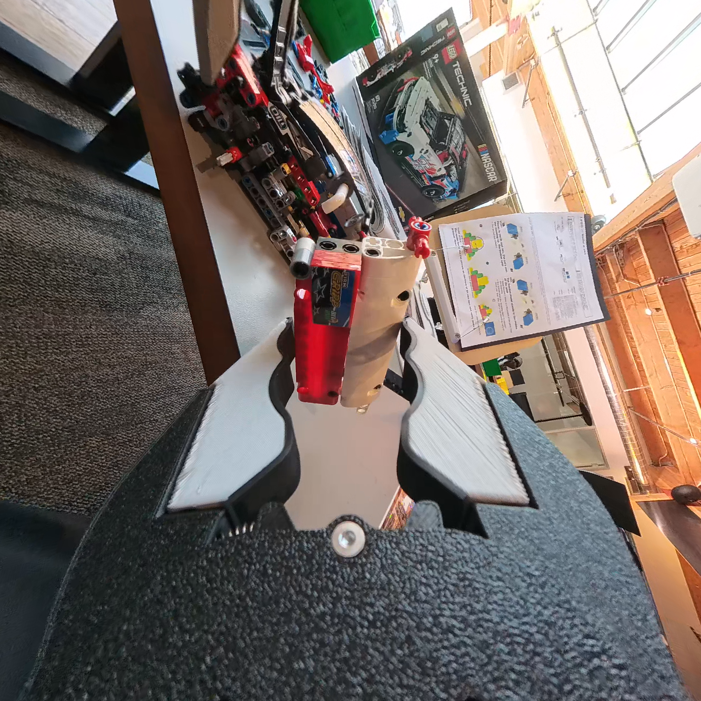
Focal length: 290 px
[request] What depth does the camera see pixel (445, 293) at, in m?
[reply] 0.649 m
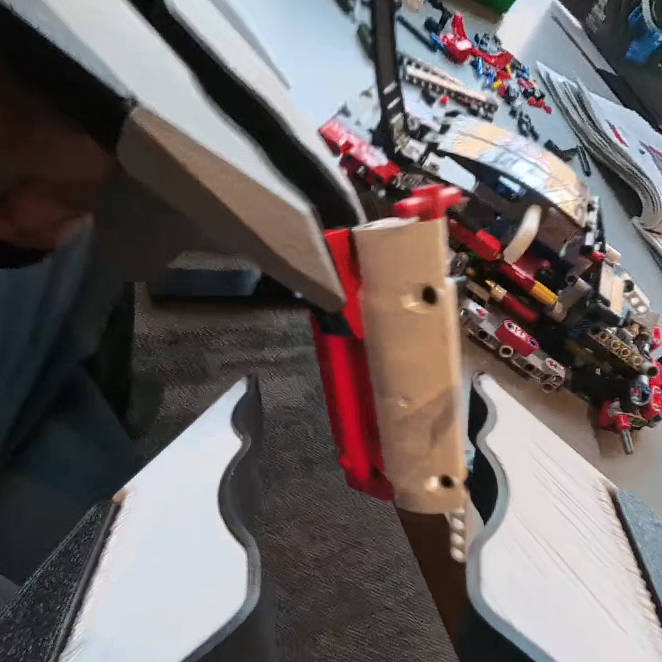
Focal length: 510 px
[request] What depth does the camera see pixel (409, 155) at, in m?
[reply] 0.261 m
